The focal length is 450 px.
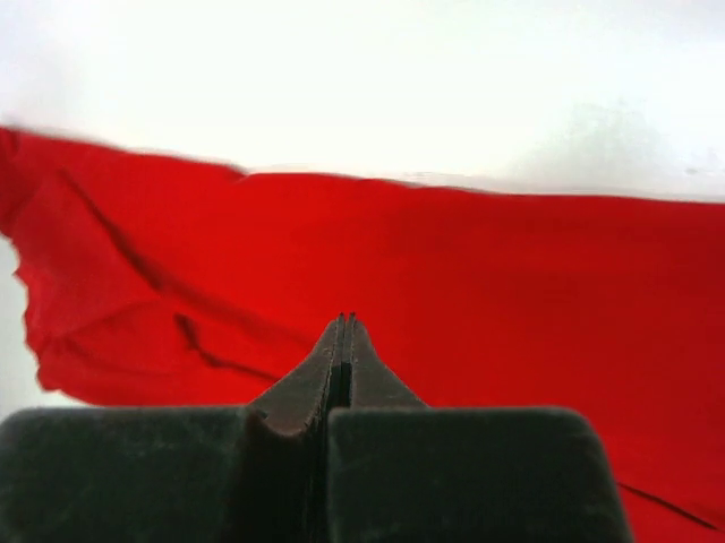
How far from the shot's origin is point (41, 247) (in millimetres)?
381

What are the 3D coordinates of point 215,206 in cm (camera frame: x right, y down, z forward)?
(-9.6, -4.3, 28.5)

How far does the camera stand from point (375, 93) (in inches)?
8.75

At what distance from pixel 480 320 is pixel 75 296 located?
34.4 centimetres

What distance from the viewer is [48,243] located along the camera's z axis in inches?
14.77

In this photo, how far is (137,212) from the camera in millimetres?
320

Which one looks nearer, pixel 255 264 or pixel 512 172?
pixel 512 172

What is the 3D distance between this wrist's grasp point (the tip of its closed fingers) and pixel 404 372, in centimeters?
11.8

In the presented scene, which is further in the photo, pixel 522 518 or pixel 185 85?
pixel 185 85

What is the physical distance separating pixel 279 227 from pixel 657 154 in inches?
7.54

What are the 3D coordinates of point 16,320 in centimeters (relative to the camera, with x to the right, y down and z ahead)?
(-39.3, 5.3, 49.4)

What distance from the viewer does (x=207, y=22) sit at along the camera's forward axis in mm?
260

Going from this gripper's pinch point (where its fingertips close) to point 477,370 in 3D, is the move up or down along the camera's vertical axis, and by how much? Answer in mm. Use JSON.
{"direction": "down", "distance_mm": 32}

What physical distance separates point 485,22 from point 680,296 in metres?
0.142

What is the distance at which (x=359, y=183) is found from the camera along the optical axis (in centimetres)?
23.6

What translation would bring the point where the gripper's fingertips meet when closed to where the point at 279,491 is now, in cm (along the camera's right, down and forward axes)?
(-0.4, 0.6, -9.7)

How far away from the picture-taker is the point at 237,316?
0.299m

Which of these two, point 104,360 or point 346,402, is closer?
point 346,402

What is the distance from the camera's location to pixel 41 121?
0.367 meters

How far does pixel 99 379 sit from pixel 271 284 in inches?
9.91

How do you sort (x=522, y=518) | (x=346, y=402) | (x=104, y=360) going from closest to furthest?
(x=522, y=518)
(x=346, y=402)
(x=104, y=360)

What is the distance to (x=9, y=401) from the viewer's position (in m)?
0.565

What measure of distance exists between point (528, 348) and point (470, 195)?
81 millimetres

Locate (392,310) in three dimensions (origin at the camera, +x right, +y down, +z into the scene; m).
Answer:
(0.015, 0.020, 0.246)

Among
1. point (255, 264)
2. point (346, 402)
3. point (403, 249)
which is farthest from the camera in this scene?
point (255, 264)

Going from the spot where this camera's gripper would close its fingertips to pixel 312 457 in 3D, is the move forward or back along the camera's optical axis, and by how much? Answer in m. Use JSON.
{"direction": "back", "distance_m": 0.097}

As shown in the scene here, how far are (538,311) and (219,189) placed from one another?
20.2cm
